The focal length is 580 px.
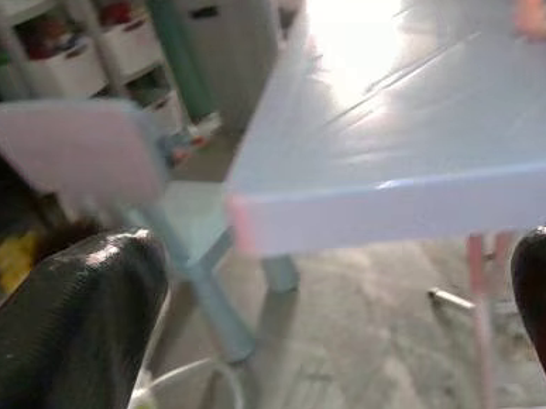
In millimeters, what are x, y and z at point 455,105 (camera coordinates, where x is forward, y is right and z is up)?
(365, 117, 64)

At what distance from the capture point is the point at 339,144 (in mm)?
359

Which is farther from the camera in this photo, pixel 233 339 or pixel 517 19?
pixel 233 339

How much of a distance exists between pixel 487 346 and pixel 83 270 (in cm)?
79.1

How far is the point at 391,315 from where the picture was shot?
118.2 cm

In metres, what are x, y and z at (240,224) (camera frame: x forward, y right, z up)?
(0.323, -0.018, -0.012)

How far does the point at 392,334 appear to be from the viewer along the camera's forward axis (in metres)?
1.137

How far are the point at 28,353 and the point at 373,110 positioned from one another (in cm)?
35.2

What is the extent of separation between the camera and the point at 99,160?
0.943 metres

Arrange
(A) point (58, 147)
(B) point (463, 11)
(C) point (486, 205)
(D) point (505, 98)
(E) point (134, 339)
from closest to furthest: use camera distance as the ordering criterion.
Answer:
1. (E) point (134, 339)
2. (C) point (486, 205)
3. (D) point (505, 98)
4. (B) point (463, 11)
5. (A) point (58, 147)

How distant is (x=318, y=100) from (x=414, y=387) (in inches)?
29.73

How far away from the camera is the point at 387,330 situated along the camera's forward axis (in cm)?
115.1

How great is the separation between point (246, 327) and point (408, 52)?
835 mm

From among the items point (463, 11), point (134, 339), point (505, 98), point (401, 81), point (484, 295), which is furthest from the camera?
point (484, 295)

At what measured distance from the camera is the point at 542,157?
11.33 inches

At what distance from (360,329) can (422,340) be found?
0.433ft

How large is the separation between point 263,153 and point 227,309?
799 mm

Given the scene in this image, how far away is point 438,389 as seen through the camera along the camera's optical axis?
1004mm

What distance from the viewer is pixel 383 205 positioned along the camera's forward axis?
0.307 meters

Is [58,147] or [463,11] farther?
[58,147]

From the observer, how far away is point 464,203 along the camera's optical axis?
0.977 feet

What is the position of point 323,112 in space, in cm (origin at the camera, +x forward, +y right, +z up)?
(41.0, 3.7, 6.6)

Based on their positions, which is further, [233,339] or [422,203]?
[233,339]
